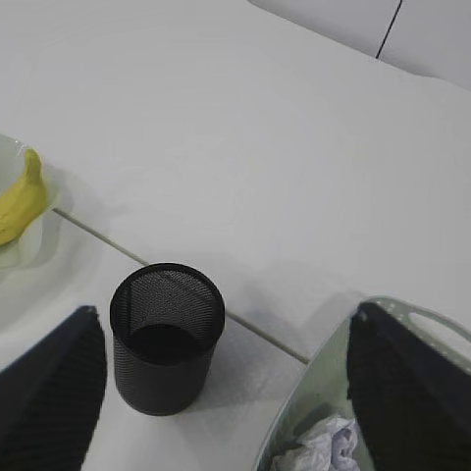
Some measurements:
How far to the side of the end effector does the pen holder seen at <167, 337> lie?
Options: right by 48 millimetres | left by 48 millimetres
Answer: left by 48 millimetres
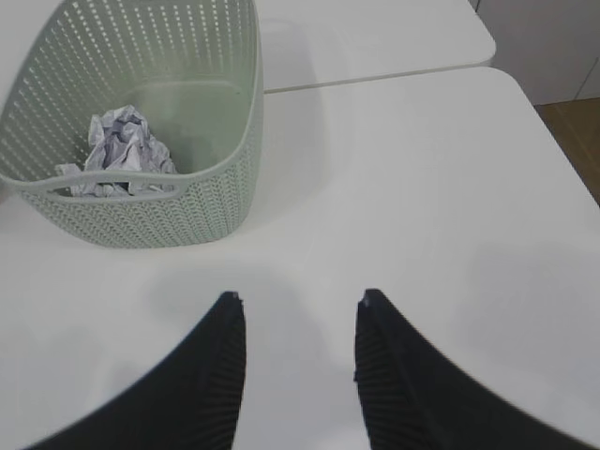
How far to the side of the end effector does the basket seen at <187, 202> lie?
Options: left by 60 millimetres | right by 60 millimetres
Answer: left by 60 millimetres
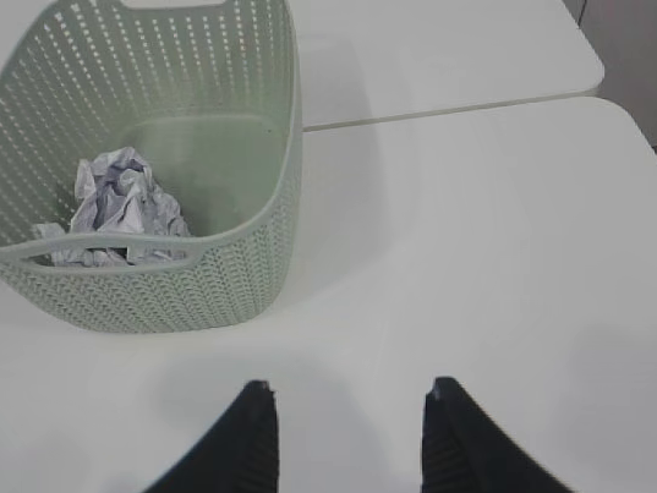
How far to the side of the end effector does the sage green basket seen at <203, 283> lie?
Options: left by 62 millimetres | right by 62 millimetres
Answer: left by 62 millimetres
